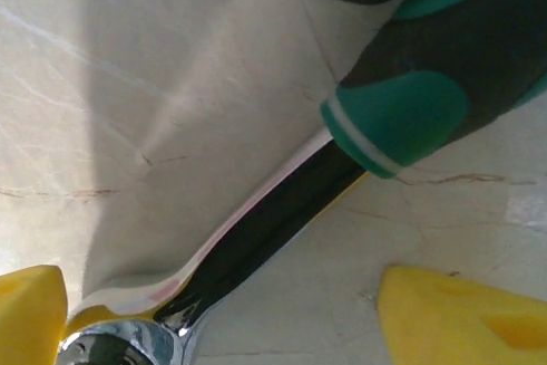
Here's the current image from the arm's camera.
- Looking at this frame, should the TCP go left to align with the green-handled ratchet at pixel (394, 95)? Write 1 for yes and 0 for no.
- 0
